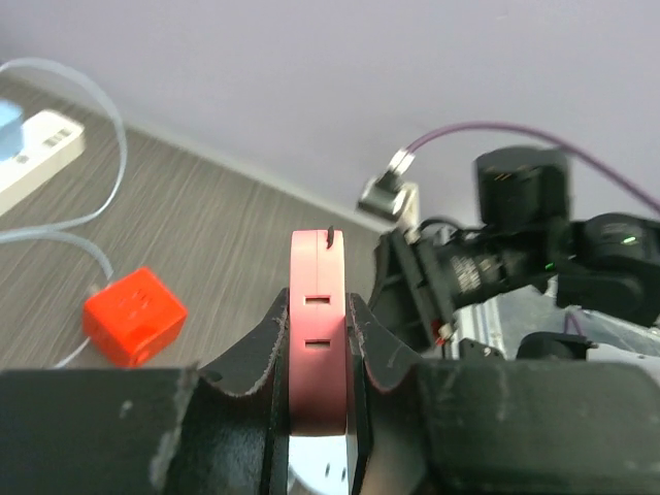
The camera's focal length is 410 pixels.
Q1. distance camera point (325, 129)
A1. 57.6 centimetres

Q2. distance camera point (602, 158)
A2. 56.3 centimetres

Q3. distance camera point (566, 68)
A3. 47.9 centimetres

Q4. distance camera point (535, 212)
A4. 31.2 centimetres

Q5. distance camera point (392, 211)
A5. 35.7 centimetres

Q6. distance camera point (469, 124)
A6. 54.5 centimetres

